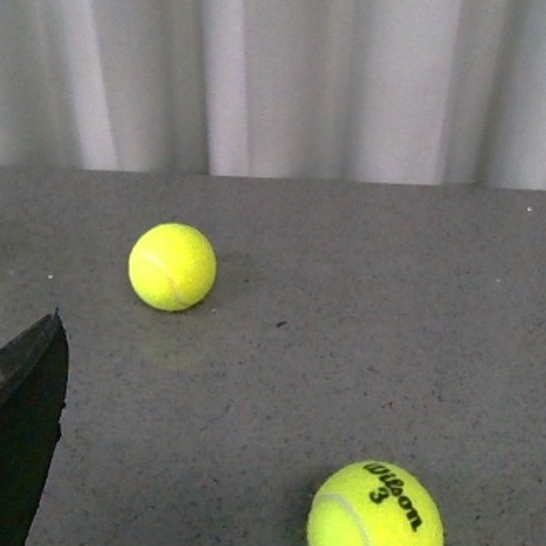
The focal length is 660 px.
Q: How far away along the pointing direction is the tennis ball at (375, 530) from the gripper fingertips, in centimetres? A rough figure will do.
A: I'd say 11 centimetres.
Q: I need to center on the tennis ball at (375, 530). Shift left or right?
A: I'm going with right.
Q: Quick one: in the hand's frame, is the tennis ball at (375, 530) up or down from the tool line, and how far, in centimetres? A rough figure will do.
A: Shift 22 centimetres down.
